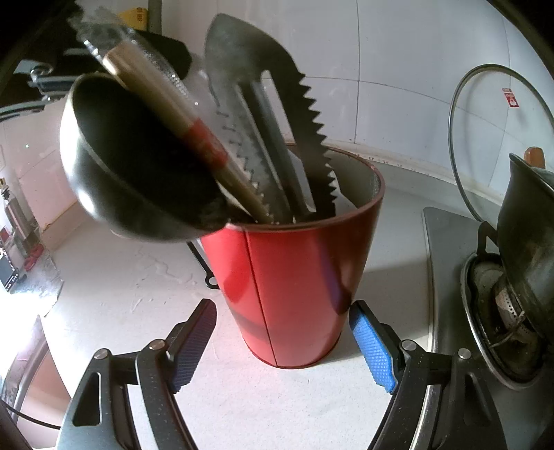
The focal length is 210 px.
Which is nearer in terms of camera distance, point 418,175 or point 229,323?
point 229,323

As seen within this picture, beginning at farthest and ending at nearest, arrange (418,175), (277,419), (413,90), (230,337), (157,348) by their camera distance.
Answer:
(418,175) > (413,90) > (230,337) > (277,419) > (157,348)

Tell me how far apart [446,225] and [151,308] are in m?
0.498

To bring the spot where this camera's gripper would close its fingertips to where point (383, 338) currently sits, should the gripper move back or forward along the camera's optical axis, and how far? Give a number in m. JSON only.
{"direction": "back", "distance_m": 0.054}

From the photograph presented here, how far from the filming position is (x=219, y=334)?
205 mm

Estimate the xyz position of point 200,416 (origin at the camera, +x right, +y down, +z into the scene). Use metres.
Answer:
(-0.073, 0.160, 0.136)

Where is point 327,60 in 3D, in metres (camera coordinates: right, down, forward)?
(0.106, -0.407, 0.342)

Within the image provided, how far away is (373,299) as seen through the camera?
233 millimetres

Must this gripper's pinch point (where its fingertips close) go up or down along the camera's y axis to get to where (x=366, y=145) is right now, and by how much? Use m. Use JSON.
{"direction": "up", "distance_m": 0.264}

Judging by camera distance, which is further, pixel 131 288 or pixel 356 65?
pixel 356 65

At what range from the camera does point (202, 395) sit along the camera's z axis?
6.04 inches

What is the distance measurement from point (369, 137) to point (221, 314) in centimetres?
47.0

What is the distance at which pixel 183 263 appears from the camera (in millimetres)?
285

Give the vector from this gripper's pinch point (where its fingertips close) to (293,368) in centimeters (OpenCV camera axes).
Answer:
(1.2, 8.2, 4.5)

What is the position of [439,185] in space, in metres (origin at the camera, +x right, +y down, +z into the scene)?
(0.367, -0.129, 0.376)

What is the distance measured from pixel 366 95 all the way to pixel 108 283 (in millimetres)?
614

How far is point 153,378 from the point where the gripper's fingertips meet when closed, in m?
0.091

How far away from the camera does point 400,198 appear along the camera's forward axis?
40.0cm

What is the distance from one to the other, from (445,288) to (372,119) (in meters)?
0.382

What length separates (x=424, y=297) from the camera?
0.225 m

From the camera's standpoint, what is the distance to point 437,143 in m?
0.342

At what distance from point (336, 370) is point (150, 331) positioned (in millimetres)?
211

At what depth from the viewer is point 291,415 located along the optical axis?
141mm

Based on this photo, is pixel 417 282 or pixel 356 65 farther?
pixel 356 65

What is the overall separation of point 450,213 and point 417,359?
0.427m

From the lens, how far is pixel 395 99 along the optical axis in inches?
13.15

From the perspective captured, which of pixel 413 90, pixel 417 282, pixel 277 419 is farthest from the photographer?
pixel 413 90
